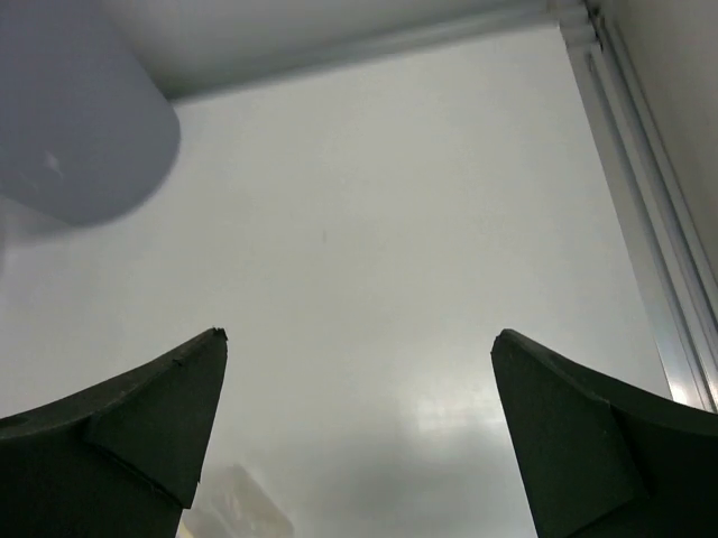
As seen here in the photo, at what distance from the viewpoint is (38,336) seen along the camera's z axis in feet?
1.560

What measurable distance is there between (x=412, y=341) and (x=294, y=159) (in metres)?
0.243

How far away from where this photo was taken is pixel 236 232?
18.55 inches

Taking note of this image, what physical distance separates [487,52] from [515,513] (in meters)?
0.461

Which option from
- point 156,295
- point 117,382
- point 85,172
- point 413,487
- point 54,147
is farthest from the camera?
point 156,295

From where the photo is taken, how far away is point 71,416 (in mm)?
78

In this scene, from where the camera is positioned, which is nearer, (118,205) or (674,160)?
(674,160)

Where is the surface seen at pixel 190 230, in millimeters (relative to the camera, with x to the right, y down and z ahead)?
(-195, -49, 485)

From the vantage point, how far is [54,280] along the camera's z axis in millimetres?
499

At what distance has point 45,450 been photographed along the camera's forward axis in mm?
65

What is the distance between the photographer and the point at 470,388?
1.211 feet

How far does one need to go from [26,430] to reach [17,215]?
2.036 feet

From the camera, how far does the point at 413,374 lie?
0.383m

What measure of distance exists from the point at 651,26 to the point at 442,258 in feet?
1.048

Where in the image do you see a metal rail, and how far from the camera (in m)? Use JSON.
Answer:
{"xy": [651, 225], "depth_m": 0.393}

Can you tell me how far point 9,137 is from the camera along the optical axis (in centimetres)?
35.7

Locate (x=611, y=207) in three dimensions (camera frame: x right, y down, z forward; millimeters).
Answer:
(223, -61, 399)

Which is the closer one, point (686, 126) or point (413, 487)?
point (413, 487)
